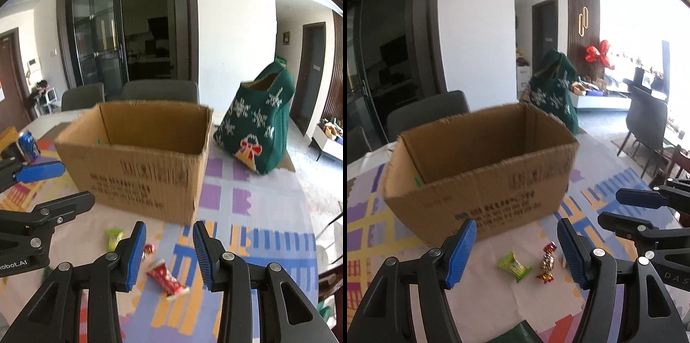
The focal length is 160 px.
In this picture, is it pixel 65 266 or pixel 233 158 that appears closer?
pixel 65 266

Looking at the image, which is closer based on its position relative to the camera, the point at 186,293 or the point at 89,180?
the point at 186,293

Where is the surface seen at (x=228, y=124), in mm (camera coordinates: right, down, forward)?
(122, -103, 325)

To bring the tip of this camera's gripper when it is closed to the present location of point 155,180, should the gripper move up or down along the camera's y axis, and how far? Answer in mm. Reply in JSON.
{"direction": "up", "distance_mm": 35}

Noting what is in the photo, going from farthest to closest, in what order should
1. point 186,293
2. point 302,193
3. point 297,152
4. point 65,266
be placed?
point 297,152
point 302,193
point 186,293
point 65,266

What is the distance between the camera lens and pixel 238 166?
35.1 centimetres

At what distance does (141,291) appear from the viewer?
0.577 feet

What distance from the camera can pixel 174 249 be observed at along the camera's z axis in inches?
8.85

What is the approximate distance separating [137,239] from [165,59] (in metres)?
3.402

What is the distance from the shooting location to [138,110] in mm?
282

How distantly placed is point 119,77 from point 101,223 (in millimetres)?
1616

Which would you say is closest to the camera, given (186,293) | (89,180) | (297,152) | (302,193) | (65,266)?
(65,266)

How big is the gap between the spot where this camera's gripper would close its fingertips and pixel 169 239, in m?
0.126

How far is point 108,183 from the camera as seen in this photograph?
0.221 metres

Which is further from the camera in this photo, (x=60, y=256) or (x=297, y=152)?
(x=297, y=152)

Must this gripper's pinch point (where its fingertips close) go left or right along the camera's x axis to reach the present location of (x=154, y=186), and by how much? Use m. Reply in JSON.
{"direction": "left", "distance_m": 0.020}

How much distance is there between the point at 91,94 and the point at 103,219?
821 mm

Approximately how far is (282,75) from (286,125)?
0.117 m

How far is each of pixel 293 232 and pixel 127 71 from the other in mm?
1676

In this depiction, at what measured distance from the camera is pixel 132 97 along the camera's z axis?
0.669 metres

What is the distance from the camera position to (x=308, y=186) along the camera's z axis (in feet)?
3.914

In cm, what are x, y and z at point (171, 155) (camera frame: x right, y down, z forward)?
(0.0, -1.5, 15.4)

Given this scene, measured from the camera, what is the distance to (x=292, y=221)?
9.41 inches

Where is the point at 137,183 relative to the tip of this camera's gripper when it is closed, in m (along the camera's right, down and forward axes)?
(-0.042, -0.030, 0.074)

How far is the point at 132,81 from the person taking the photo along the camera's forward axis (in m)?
0.649

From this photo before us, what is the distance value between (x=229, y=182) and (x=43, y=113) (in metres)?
2.362

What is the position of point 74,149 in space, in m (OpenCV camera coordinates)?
(-0.130, -0.032, 0.190)
